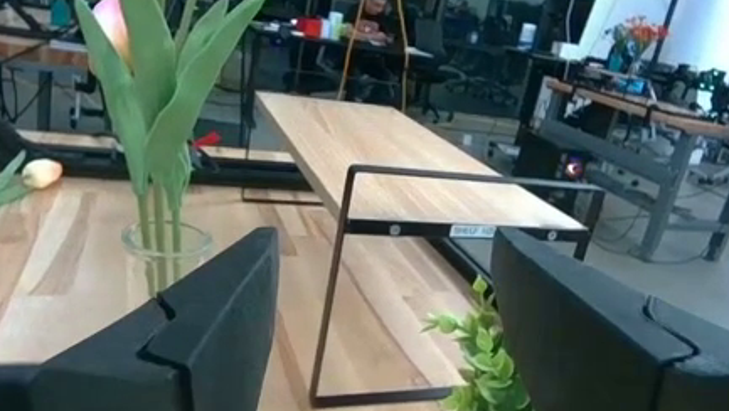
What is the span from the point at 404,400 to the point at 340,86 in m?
3.448

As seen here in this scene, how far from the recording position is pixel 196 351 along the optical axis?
0.208 feet

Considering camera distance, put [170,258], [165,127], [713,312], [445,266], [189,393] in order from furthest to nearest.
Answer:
1. [713,312]
2. [445,266]
3. [170,258]
4. [165,127]
5. [189,393]

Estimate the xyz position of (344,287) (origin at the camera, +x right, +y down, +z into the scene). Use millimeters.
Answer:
(-21, 82, 570)

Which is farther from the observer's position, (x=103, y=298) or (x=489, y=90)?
(x=489, y=90)

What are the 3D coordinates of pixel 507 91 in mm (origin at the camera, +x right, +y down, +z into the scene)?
(1306, -1045, 4981)

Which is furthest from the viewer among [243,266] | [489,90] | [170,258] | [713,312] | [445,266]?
[489,90]

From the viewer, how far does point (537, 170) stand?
352.6 cm

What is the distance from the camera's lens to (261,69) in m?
3.636

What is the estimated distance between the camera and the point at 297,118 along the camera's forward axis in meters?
0.588

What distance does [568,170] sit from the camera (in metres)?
3.428

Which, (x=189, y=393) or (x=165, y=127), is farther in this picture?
(x=165, y=127)

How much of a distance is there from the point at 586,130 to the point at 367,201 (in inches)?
140.32

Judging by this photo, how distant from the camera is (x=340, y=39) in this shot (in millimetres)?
3633

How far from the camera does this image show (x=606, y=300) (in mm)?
76

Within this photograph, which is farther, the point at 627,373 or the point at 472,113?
the point at 472,113

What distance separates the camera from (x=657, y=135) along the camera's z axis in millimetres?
3243

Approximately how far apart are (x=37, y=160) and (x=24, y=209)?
9.4 centimetres

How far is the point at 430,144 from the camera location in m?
0.595

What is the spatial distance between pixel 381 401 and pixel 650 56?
138.47 inches

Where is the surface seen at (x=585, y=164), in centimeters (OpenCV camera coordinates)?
(137.9, -26.4, 345.3)

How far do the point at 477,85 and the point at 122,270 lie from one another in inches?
187.37

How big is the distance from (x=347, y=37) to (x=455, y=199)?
11.205ft
